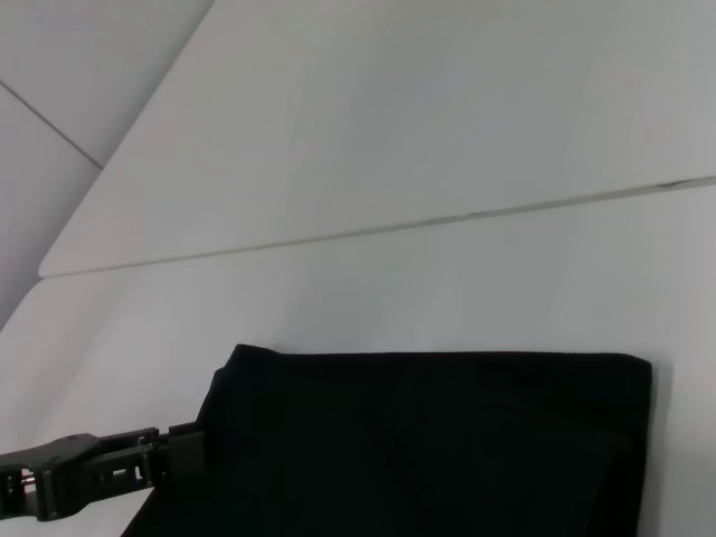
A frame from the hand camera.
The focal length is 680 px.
real distance the spot at (267, 201) to the shirt at (425, 448)	30.4 centimeters.
real distance the spot at (154, 257) to the spot at (135, 199)	14.3 centimeters.
real distance the spot at (585, 172) to the spot at (301, 206)	23.1 centimeters.
